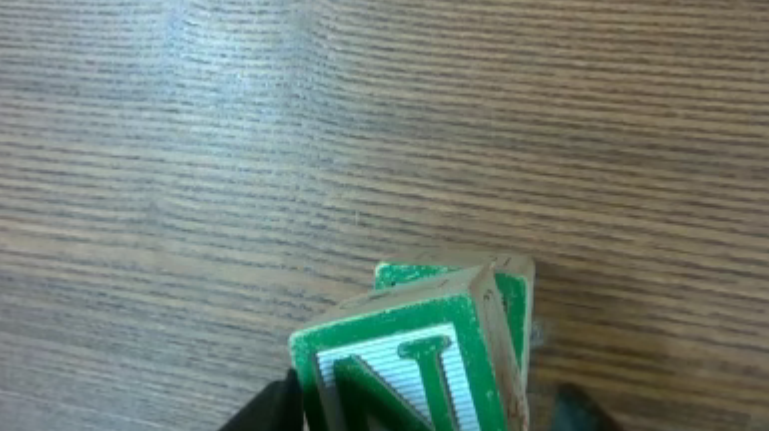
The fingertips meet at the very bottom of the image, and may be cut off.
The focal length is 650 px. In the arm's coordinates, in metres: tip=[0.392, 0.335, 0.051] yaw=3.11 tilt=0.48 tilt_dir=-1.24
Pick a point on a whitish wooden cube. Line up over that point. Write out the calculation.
Whitish wooden cube: at (416, 408)
Where the gripper would land: (424, 413)
Offset right in the picture ≈ 0.000 m
Offset up in the picture ≈ 0.002 m
Picture right, in the arm's axes = (cos(yaw), sin(yaw)) = (cos(3.11), sin(3.11)) = (-1.000, 0.032)
Picture up, in the arm's axes = (-sin(yaw), cos(yaw)) = (-0.032, -1.000)
Move = offset right × picture right + offset up × picture up = 0.000 × (-1.000, 0.032) + 0.002 × (-0.032, -1.000) = (0.000, -0.002) m
New position = tip + move = (0.392, 0.335) + (0.000, -0.002) = (0.392, 0.333) m
Length of the move = √(0.000² + (-0.002)²) = 0.002 m
Already lined up (within 0.02 m)? 0.002 < 0.02, so yes
